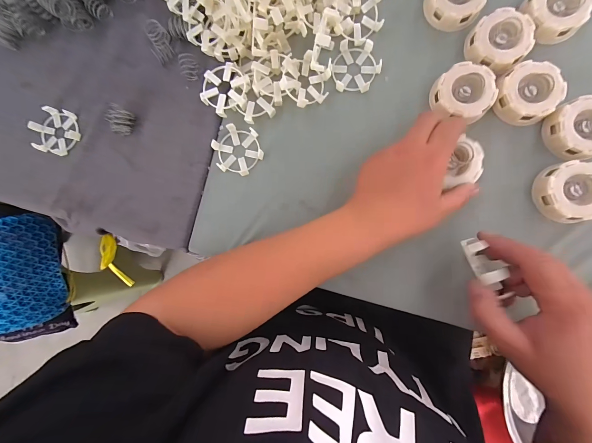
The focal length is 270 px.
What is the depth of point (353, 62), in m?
0.308
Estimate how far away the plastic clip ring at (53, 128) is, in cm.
34.5
